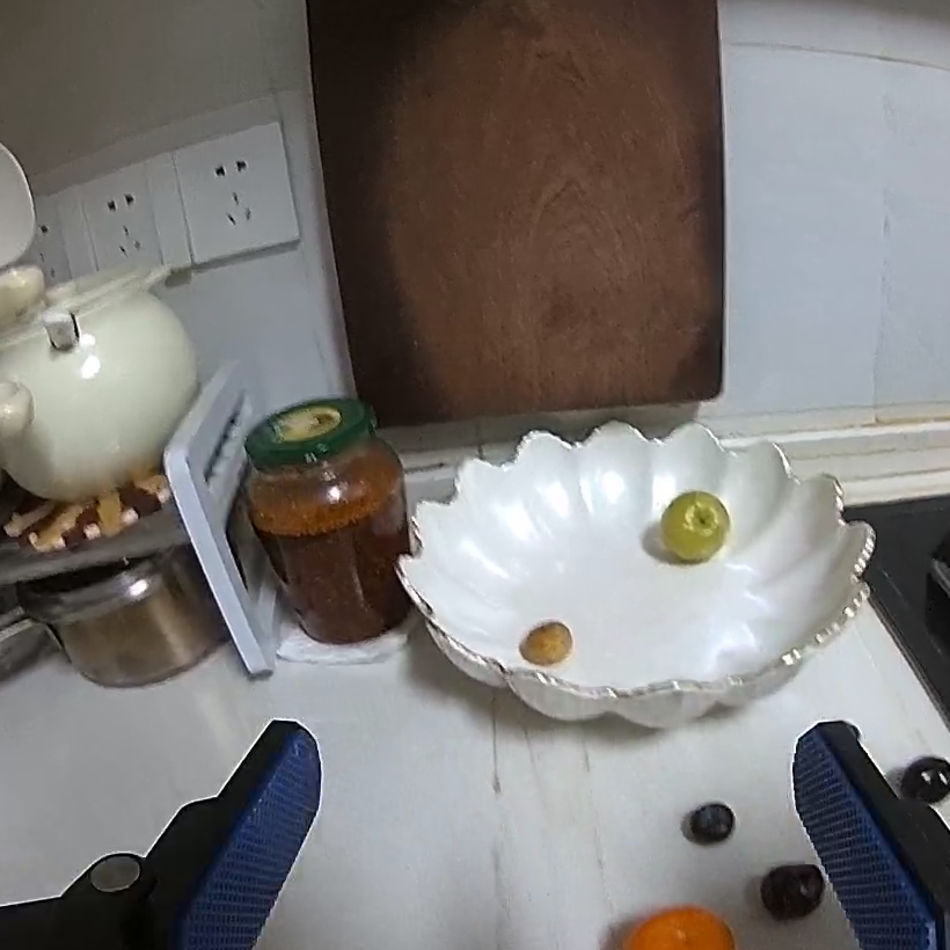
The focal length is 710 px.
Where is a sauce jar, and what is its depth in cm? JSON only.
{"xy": [329, 518], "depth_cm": 39.7}
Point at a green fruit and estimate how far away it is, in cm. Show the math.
Location: (695, 523)
Opposite edges: (669, 552), (720, 500)
Span in pixels = √((720 - 669)² + (552 - 500)²) = 73 px
Actual span ≈ 4.9 cm
Depth = focal length × actual span / span in pixels = 710 × 4.9 / 73 = 47.7 cm
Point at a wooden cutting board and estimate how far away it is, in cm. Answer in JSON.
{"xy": [516, 83], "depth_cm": 38.6}
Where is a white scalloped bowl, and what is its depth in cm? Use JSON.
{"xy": [554, 533], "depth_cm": 51.6}
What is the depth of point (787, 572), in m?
0.457
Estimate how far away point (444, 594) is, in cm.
42.6
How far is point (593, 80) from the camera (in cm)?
38.7
